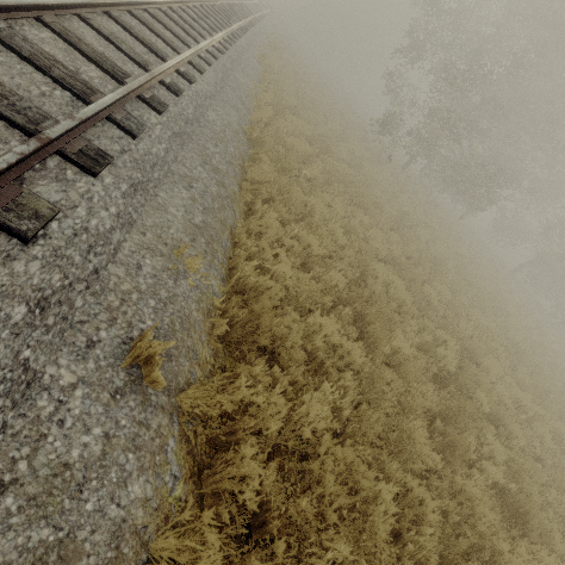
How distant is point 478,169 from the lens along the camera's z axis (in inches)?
900

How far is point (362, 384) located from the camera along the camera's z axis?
5.62 meters

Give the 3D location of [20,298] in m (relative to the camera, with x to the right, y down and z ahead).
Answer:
(-1.73, 0.09, 2.52)

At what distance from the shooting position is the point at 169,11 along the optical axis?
10.4m

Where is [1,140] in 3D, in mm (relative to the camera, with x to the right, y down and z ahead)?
(-2445, -1248, 3181)

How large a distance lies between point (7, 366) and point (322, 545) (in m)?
3.07

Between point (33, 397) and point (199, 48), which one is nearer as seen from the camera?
point (33, 397)

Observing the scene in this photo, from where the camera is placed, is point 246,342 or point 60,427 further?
point 246,342

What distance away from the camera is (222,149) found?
6910mm

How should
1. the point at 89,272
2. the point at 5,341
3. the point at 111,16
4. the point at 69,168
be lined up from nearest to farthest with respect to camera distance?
the point at 5,341 → the point at 89,272 → the point at 69,168 → the point at 111,16

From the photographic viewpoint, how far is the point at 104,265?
332 cm

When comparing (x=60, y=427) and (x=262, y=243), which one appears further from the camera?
(x=262, y=243)

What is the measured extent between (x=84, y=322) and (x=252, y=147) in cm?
721

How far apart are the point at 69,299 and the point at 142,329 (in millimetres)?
617

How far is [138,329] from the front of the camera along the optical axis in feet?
10.5

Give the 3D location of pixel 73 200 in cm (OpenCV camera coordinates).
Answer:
(-188, -74, 334)

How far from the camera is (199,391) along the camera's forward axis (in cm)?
323

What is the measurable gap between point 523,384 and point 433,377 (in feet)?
15.0

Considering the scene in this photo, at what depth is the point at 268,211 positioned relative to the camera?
23.6 feet

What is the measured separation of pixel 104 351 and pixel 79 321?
0.29 m

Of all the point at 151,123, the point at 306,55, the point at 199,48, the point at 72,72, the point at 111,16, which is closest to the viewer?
the point at 72,72

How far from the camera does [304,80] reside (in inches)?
1007
